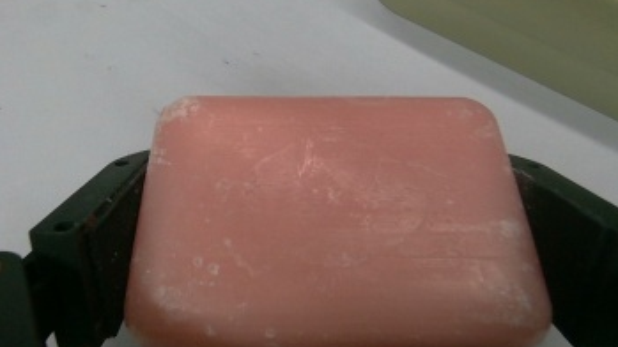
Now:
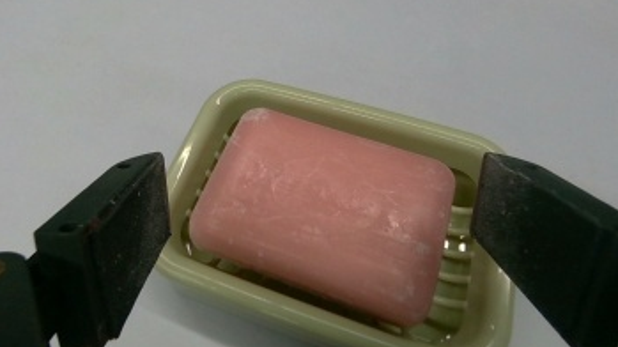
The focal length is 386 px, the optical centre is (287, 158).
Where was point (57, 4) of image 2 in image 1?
out of view
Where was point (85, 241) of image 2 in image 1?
on the gripper
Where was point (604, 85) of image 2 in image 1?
out of view
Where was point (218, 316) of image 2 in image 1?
[427, 35]
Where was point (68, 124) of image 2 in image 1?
out of view
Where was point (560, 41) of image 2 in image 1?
out of view
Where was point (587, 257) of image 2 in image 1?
on the gripper
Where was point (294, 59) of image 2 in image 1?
out of view
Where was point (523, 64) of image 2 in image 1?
out of view
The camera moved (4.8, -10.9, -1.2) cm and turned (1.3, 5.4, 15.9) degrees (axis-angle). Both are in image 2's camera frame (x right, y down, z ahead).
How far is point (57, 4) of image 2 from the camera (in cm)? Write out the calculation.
Same point in image 1: out of view, so can't triangulate
Depth by eye ≈ 23.3 cm
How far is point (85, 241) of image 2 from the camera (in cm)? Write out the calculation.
Same point in image 1: it moves with the camera, so can't triangulate
Depth by eye ≈ 6.3 cm
